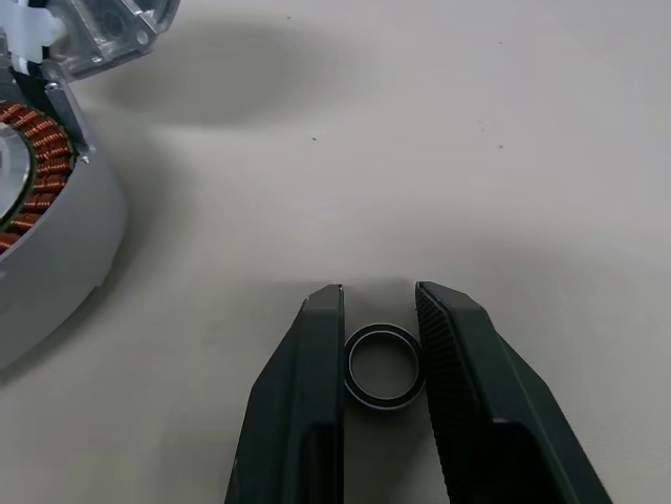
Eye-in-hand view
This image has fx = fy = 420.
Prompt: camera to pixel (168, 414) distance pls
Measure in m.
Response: Approximately 0.085 m.

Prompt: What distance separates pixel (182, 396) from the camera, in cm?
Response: Approximately 8.7 cm.

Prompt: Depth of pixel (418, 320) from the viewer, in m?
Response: Approximately 0.097 m.

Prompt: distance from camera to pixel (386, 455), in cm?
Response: Approximately 8.2 cm.

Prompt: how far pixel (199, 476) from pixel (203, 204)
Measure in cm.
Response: Approximately 6.7 cm.

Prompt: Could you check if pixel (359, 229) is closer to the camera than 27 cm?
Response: Yes.

